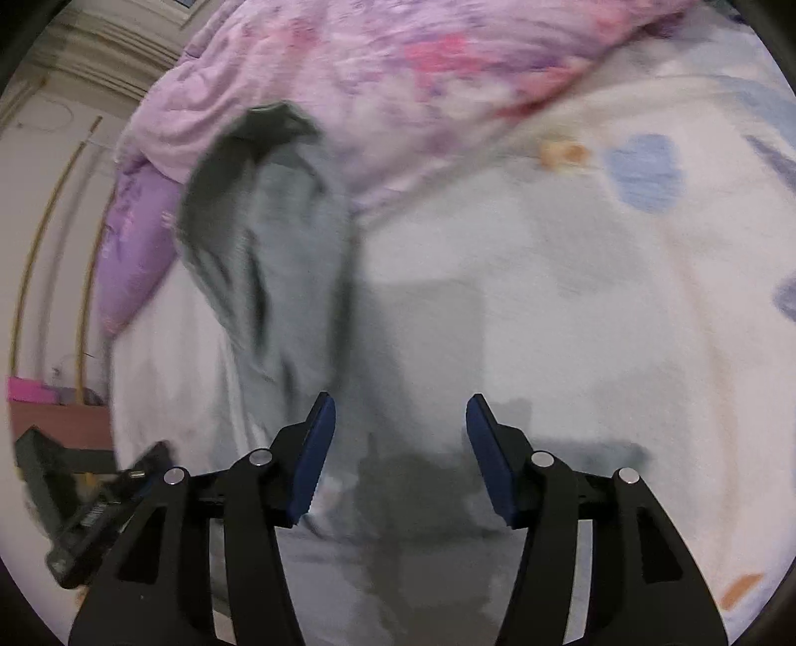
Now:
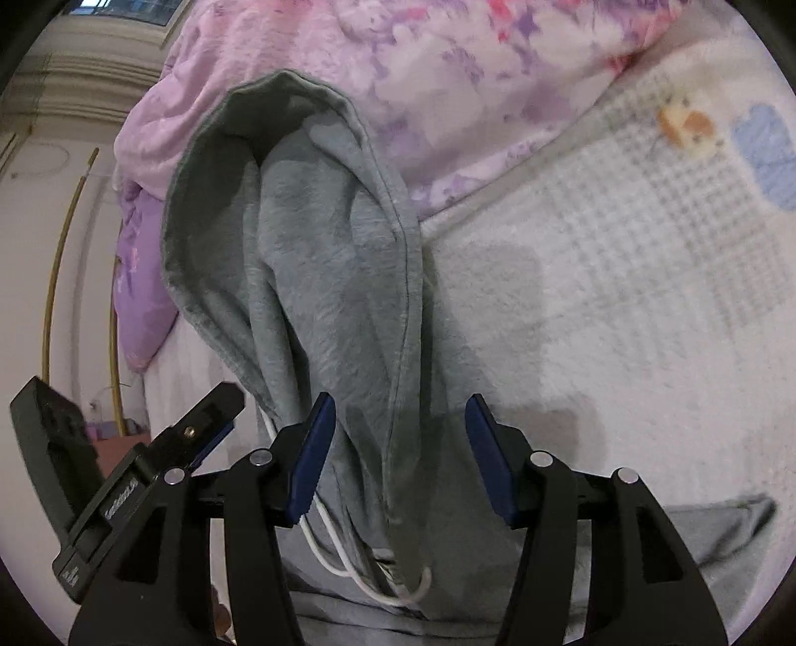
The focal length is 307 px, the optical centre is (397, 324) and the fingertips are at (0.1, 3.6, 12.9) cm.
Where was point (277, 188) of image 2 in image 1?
[266, 182]
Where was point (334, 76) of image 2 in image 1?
[319, 108]
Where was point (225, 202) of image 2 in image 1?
[226, 187]
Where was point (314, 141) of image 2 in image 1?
[298, 154]
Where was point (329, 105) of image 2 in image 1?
[312, 130]
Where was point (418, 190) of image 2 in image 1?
[359, 195]
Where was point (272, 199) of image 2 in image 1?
[262, 190]
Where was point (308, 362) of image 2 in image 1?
[273, 320]
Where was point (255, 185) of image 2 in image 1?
[251, 178]
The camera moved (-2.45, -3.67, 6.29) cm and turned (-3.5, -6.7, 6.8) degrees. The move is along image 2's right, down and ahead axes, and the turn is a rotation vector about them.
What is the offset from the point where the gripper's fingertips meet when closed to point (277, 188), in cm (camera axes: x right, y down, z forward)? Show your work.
Same point in image 1: (266, 182)
Lens distortion: too large to triangulate
Estimated depth ≈ 14.9 cm
Right of the camera ≈ -6.7 cm
Down from the camera ≈ -7.6 cm
From the fingertips = (right, down, depth) - fingertips = (-6.7, -7.6, 14.9) - (0.1, 3.6, 12.9) = (-6.8, -11.2, 2.0) cm
Would the fingertips close on that exact spot? no
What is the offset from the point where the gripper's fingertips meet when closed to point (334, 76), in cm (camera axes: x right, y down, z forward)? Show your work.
Same point in image 1: (319, 108)
Lens distortion: too large to triangulate
Estimated depth ≈ 11.8 cm
Right of the camera ≈ -3.3 cm
Down from the camera ≈ -13.0 cm
From the fingertips = (right, down, depth) - fingertips = (-3.3, -13.0, 11.8) - (0.1, 3.6, 12.9) = (-3.4, -16.6, -1.1) cm
Would the fingertips close on that exact spot? no
